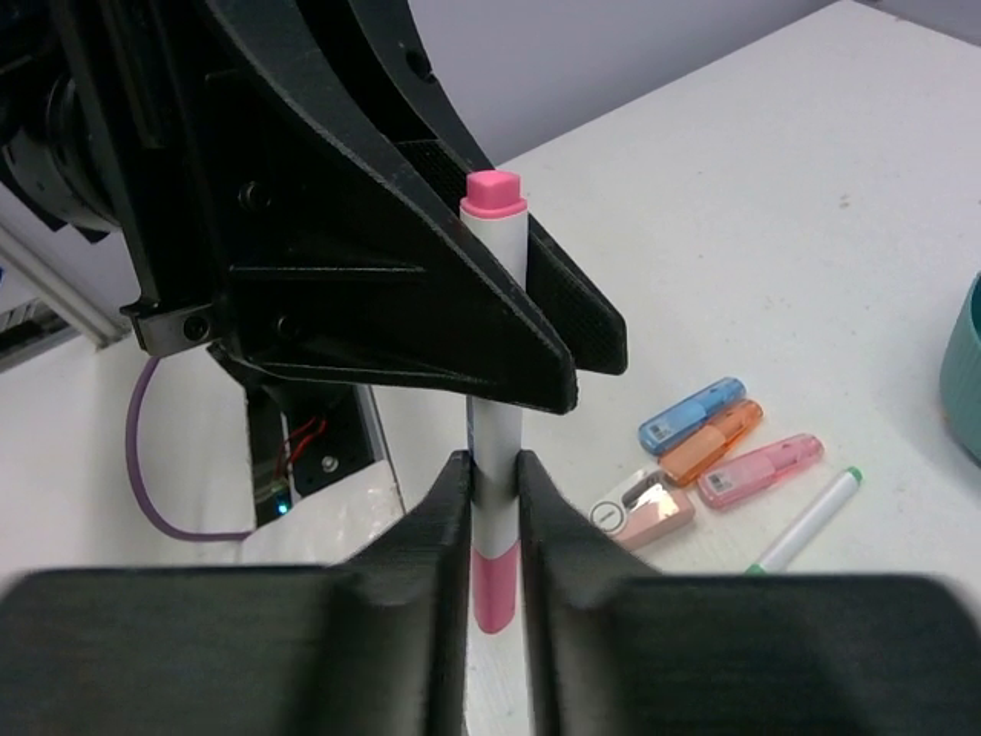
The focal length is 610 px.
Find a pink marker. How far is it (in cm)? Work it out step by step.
Location: (762, 471)
Opposite edges: (703, 496), (818, 438)
Span in the image = √((818 - 703)² + (496 - 438)²) = 129 px
Physical span ≈ 8.6 cm
Depth = focal length · physical span / span in the image = 610 · 8.6 / 129 = 40.7 cm
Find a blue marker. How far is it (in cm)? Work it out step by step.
Location: (693, 411)
Opposite edges: (641, 445), (742, 384)
Span in the image = √((742 - 641)² + (445 - 384)²) = 118 px
Physical span ≈ 8.7 cm
Depth = focal length · physical span / span in the image = 610 · 8.7 / 118 = 45.0 cm
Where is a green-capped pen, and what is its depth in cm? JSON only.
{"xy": [808, 523], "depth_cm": 37.4}
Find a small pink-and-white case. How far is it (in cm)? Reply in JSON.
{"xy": [644, 511], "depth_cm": 39.0}
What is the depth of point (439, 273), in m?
0.110
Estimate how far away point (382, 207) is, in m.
0.111
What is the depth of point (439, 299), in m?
0.112
